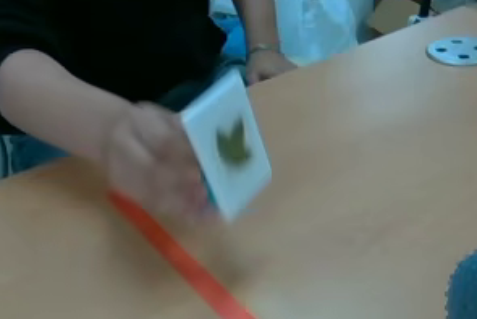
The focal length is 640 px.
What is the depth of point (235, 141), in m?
0.464
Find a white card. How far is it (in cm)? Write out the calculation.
Position in the image: (219, 122)
Endpoints: (207, 89), (252, 199)
Apparent size = √((252 - 207)² + (199 - 89)²) = 119 px
Real size ≈ 9.0 cm
Depth = focal length × real size / apparent size = 640 × 9.0 / 119 = 48.4 cm
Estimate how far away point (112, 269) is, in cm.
53.6
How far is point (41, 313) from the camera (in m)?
0.507
